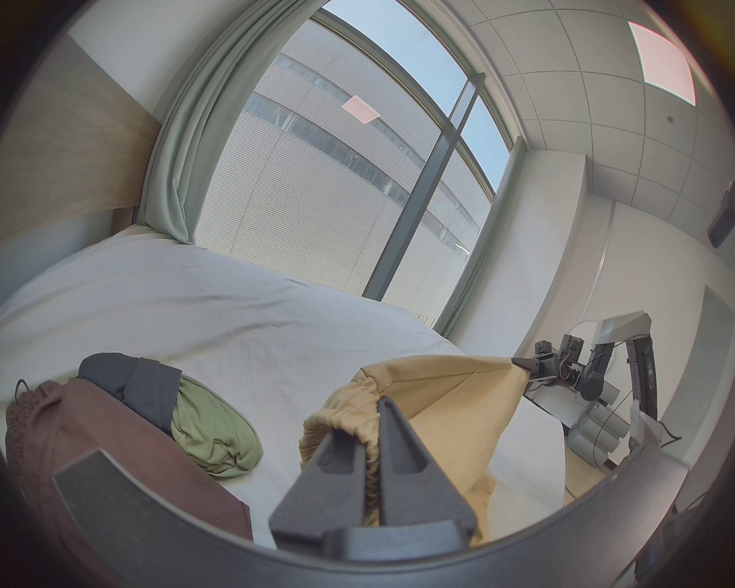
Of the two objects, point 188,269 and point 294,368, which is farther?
point 188,269

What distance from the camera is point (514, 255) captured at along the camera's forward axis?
183.5 cm

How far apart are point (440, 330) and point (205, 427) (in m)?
2.172

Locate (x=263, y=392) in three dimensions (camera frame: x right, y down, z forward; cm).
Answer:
(-18.6, 17.5, 30.7)

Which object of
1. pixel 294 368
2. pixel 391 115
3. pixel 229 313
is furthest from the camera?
pixel 391 115

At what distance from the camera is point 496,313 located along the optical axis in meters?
1.862

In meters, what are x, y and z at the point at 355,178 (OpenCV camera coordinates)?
(-0.084, -0.777, 1.222)

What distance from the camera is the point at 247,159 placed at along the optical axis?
82.8 centimetres

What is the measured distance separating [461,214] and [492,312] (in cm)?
107.9

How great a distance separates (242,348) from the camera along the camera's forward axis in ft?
1.239

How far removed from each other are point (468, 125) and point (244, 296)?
2.347 meters

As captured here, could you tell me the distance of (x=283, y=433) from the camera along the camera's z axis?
256 millimetres

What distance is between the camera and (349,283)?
5.151ft

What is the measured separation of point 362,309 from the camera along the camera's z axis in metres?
1.142

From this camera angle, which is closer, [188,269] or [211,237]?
[188,269]

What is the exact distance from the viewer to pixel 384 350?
28.96 inches

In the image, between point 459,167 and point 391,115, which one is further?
point 459,167

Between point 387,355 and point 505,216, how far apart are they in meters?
2.291

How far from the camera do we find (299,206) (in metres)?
1.109

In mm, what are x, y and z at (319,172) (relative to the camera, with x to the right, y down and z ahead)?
(-291, -746, 1081)

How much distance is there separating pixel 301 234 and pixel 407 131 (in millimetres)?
1150

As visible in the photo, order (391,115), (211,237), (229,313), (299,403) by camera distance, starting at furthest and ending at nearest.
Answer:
1. (391,115)
2. (211,237)
3. (229,313)
4. (299,403)

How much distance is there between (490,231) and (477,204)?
0.353 m
